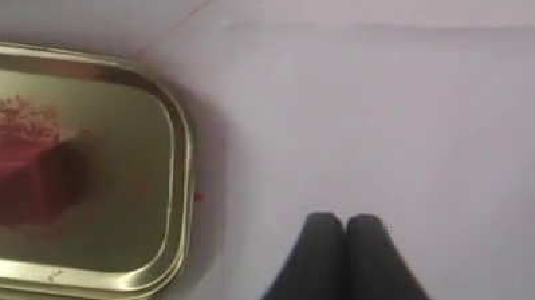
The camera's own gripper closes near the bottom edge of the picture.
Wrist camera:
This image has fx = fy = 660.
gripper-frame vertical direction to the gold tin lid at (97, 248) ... Down.
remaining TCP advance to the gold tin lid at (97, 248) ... 0.087 m.
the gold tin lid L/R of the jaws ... Left.
